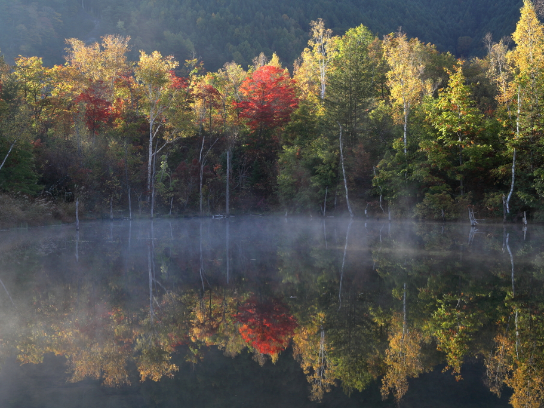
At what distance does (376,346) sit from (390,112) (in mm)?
34481

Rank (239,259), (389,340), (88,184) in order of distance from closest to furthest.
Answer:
(389,340) → (239,259) → (88,184)

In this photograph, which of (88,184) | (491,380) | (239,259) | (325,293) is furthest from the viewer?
(88,184)

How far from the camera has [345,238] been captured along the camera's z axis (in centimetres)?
2219

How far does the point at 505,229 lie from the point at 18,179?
29.8m

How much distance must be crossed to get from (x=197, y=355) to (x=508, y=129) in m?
30.8

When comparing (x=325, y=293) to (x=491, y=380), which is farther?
(x=325, y=293)

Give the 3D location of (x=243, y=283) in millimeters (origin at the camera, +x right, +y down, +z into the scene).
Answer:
(-695, 1970, 11358)

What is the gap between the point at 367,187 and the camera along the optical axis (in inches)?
1507

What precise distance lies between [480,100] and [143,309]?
41678 mm

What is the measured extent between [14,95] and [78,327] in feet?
119

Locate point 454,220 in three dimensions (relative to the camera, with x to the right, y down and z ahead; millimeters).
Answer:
(12959, 1144, 32213)

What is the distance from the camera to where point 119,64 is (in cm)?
4458

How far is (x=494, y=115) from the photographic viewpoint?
3365cm

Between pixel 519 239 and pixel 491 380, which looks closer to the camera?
pixel 491 380

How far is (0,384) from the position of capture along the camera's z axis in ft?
17.9

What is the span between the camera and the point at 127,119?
42.7 m

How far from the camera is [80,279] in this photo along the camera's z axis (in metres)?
11.9

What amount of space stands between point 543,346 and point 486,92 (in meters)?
43.2

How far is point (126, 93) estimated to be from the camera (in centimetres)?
4419

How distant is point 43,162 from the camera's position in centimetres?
3450

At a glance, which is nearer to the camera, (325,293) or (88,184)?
(325,293)

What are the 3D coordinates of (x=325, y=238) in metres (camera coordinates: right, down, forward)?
(2.67, 1.69, 22.69)
